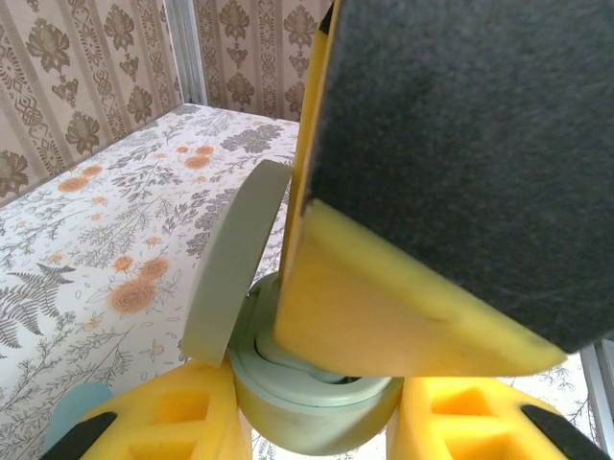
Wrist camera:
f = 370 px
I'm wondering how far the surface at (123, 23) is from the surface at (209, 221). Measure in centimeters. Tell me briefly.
The 3D distance between the surface at (209, 221) and the surface at (123, 23) comes to 44 cm.
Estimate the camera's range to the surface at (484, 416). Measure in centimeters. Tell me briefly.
The surface at (484, 416) sits 6 cm from the camera.
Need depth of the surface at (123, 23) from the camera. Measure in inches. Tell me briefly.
The distance from the camera to the surface at (123, 23) is 26 in.
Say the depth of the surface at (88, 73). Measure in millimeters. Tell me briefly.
The surface at (88, 73) has a depth from the camera of 615 mm.
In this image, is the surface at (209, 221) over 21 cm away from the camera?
yes
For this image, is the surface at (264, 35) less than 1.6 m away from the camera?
yes
